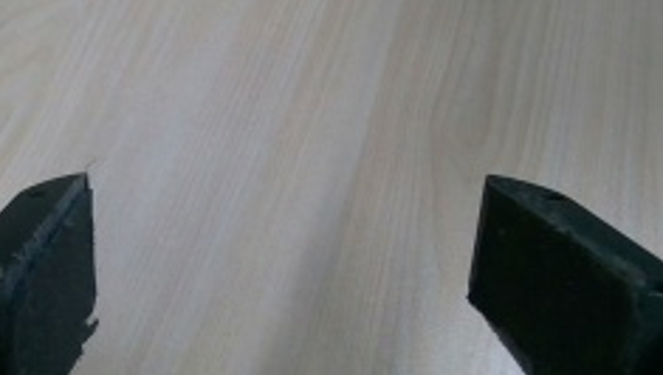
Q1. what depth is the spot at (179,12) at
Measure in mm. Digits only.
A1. 237

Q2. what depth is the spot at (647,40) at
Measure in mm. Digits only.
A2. 248

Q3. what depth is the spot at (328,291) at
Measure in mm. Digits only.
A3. 185

